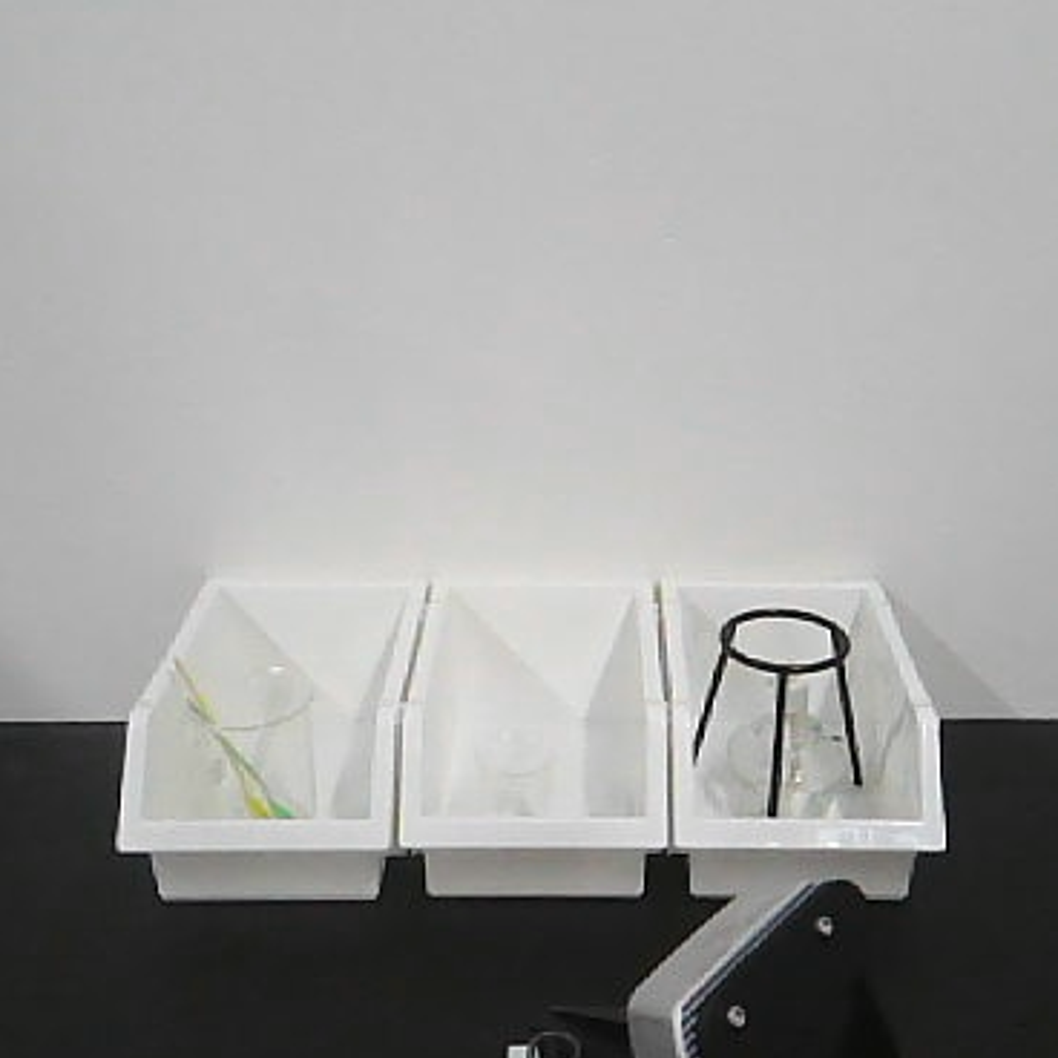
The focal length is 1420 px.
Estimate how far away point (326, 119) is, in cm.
86.9
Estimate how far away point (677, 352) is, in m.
0.924
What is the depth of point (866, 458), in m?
0.950
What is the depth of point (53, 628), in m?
1.011
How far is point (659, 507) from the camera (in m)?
0.970
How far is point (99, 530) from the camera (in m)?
0.975
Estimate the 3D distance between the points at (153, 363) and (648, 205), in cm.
33.7
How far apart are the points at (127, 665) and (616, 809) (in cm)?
37.1
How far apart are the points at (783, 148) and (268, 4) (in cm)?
32.0
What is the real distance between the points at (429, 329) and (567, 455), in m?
0.124
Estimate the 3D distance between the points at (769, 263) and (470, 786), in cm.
39.1
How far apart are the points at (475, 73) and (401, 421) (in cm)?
22.4
